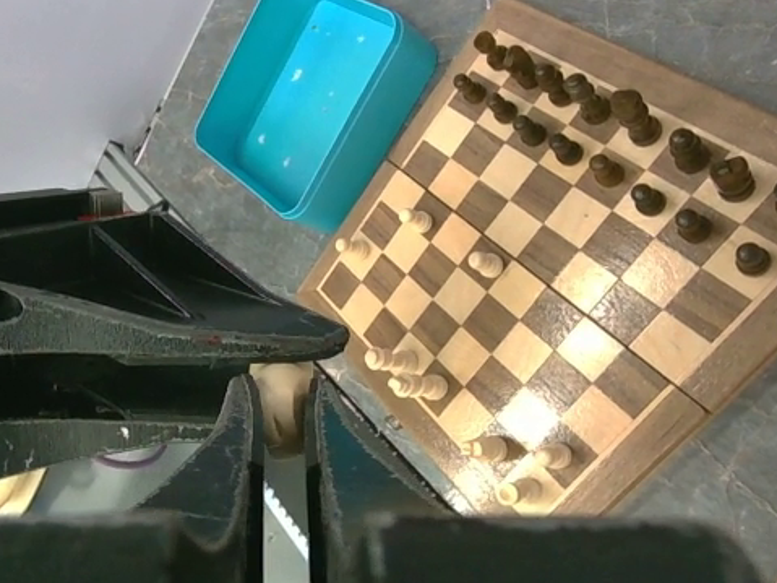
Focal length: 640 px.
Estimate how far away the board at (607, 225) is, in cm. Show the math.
True size ≈ 28.4 cm
Edges: (439, 464), (705, 87)
Size in the image = sqrt((705 - 439)^2 + (464 - 87)^2) = 461 px
Distance = focal length * true size / size in the image = 640 * 28.4 / 461 = 39.4 cm
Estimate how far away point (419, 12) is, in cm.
54.0
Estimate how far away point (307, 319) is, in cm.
16.3
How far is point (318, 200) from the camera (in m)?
0.53
